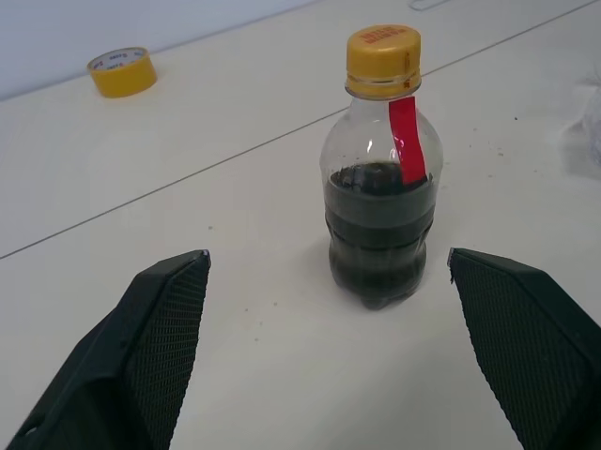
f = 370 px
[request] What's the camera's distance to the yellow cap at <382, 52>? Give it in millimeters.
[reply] It's 131 mm away.
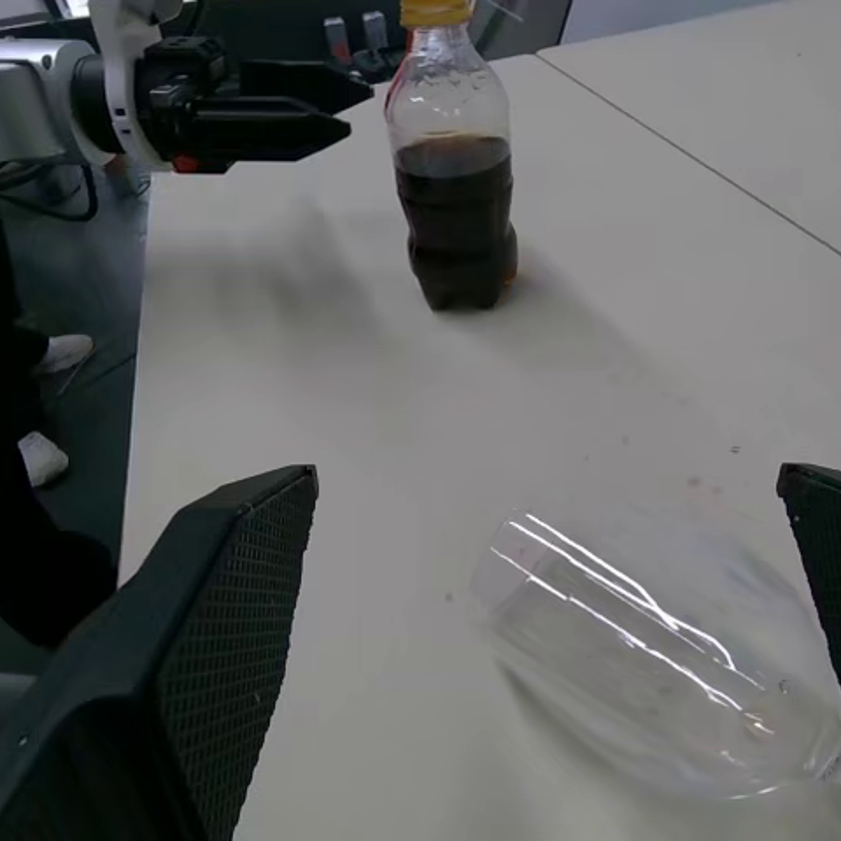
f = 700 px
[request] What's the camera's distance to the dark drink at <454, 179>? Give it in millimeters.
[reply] It's 326 mm away.
